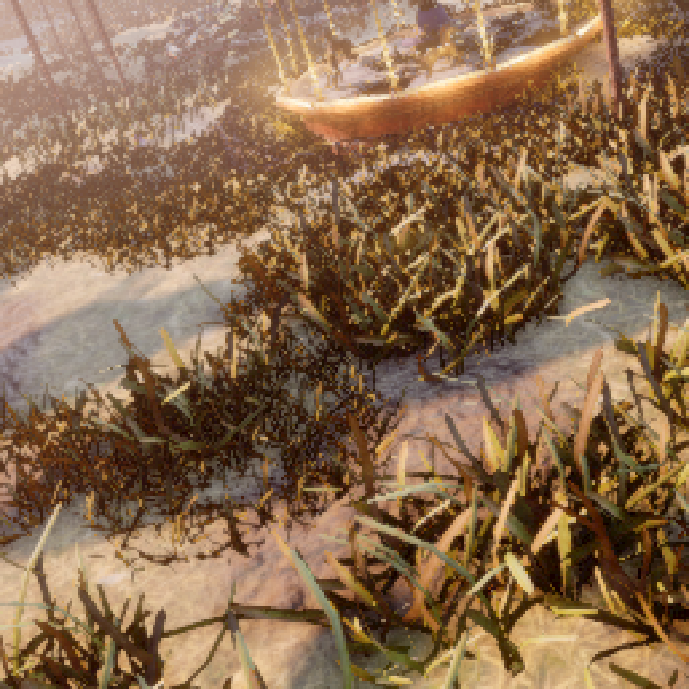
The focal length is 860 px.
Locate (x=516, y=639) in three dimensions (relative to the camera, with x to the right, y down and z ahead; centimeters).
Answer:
(99, 168, 487)

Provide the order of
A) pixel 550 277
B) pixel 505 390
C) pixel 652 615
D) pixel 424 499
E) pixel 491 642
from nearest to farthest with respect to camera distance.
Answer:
1. pixel 652 615
2. pixel 491 642
3. pixel 424 499
4. pixel 505 390
5. pixel 550 277

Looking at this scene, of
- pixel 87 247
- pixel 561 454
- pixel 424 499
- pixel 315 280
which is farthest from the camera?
pixel 87 247

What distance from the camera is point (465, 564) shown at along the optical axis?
484cm

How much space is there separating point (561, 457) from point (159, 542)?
319 cm

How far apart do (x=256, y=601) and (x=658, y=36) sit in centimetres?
1553

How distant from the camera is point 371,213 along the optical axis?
11.5 meters

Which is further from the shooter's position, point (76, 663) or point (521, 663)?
point (76, 663)

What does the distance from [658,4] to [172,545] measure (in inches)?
814

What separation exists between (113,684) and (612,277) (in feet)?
18.3

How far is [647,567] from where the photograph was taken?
176 inches

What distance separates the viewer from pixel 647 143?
370 inches

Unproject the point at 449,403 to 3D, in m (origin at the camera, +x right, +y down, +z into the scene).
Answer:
(0.90, 0.49, 7.14)

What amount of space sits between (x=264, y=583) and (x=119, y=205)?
10947 millimetres

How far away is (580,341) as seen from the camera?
7.36 meters

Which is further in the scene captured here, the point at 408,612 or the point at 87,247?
the point at 87,247

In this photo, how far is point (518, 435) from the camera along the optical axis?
494cm

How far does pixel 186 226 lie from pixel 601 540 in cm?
1031

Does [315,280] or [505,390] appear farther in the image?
[315,280]

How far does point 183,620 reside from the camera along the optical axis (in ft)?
19.2

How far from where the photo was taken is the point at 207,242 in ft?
40.6

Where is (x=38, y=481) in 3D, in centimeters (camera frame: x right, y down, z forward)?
(-275, 123, 806)

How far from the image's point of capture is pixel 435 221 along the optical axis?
1002 cm
